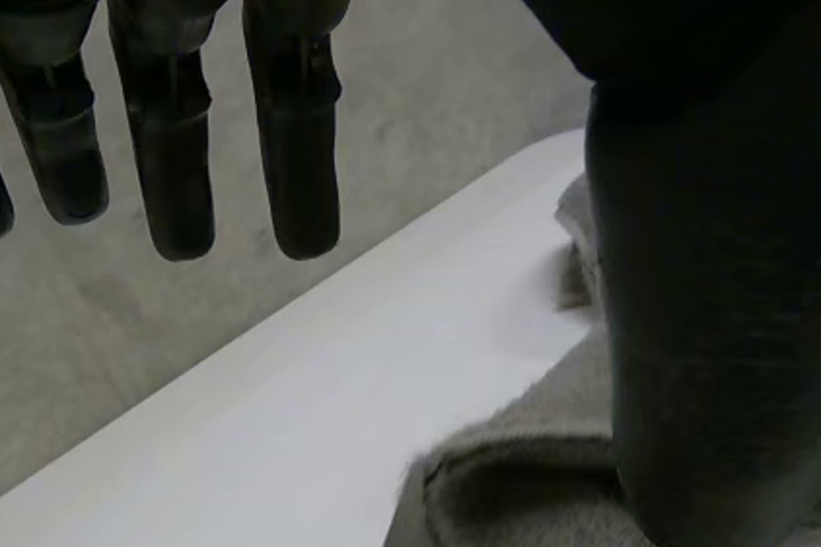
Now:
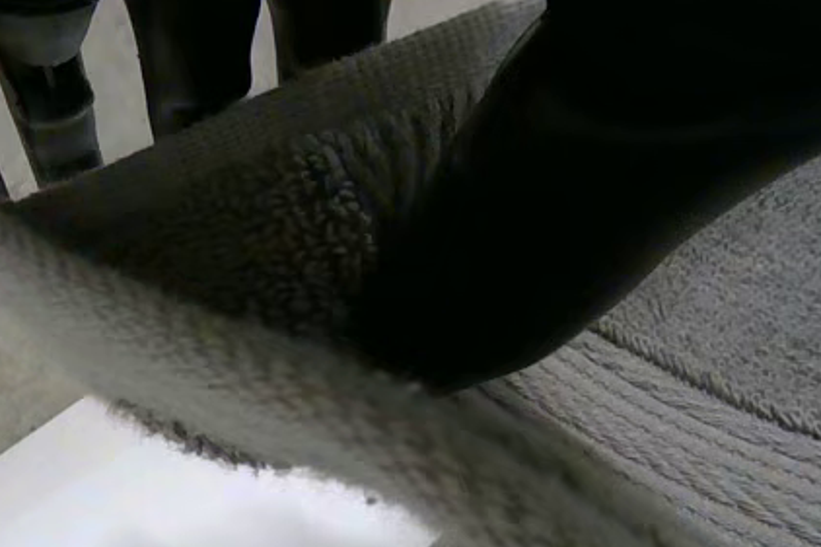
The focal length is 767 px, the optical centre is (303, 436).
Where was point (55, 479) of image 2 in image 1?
out of view
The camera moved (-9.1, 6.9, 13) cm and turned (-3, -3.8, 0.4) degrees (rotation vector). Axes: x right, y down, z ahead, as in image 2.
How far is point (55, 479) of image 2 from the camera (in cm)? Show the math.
Match in image 1: out of view, so can't triangulate
Depth by eye ~ 42.1 cm
